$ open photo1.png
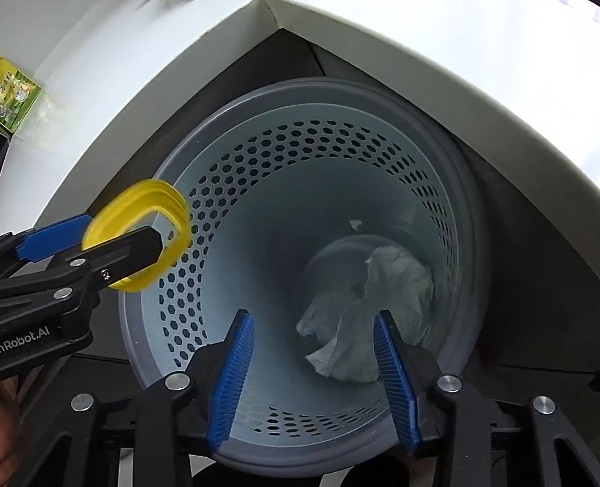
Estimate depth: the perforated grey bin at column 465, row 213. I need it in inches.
5.7
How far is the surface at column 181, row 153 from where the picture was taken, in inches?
10.0
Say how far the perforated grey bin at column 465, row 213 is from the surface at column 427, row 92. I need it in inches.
2.4
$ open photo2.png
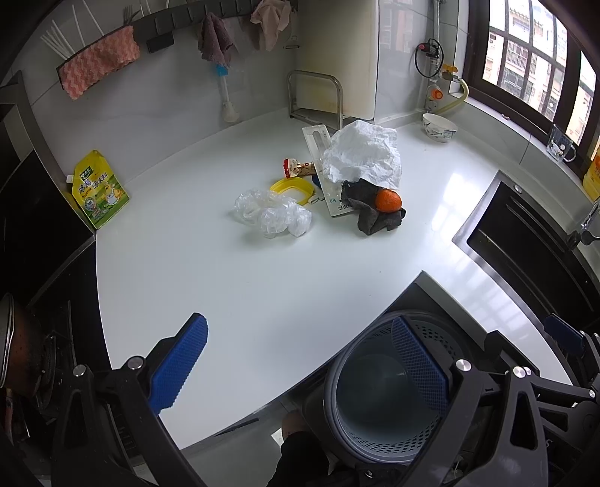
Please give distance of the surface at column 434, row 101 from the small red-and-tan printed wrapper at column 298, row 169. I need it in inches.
22.1
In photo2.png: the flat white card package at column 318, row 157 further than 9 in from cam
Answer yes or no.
yes
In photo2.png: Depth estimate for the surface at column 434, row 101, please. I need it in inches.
21.0
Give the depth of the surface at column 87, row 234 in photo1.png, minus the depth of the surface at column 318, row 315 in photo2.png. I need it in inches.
-4.6
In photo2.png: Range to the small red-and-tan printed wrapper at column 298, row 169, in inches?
16.3
